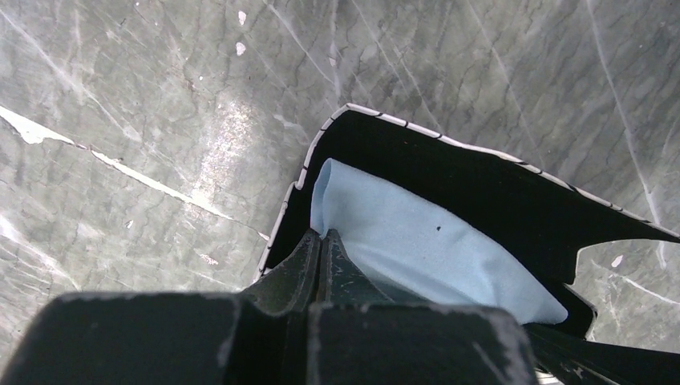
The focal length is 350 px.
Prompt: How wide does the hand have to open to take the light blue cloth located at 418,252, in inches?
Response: 1.7 inches or so.

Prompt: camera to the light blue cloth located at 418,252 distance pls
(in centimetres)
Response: Its depth is about 16.3 centimetres.

